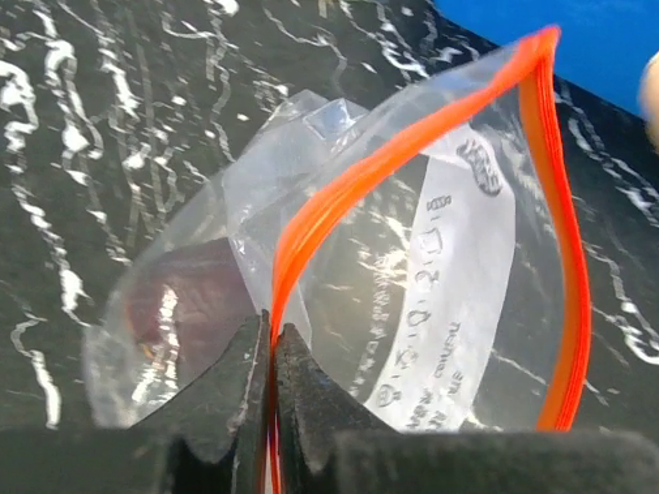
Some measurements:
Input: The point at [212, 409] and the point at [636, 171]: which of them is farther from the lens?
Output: the point at [636, 171]
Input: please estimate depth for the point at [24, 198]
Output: 37.3 centimetres
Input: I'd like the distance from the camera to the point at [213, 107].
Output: 40.5 centimetres
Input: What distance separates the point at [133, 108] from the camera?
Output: 40.0 centimetres
